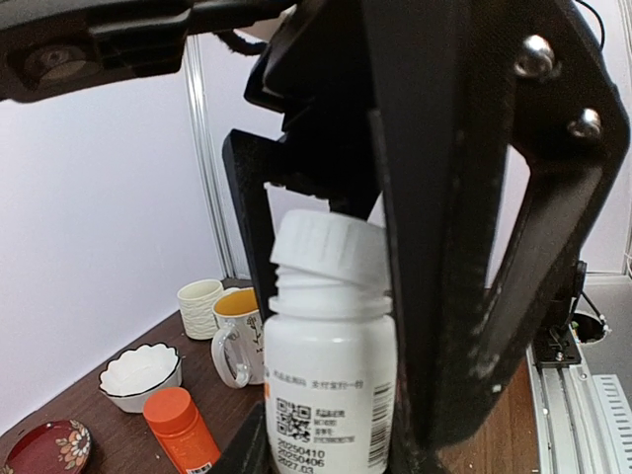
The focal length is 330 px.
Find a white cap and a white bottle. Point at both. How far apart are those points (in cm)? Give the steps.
White cap: at (326, 244), depth: about 6.6 cm
White bottle: at (330, 353), depth: about 6.3 cm
Difference in the image plane: about 2.1 cm
Depth difference = 6.6 - 6.3 = 0.3 cm
Straight-line distance = sqrt(difference in the image plane^2 + depth difference^2) = sqrt(2.1^2 + 0.3^2) = 2.1 cm
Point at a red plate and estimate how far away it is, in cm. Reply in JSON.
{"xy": [64, 436], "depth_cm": 31.6}
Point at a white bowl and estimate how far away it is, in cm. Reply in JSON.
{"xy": [148, 369], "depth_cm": 47.1}
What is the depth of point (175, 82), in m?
0.734
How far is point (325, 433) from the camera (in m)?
0.062
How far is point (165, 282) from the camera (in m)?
0.719
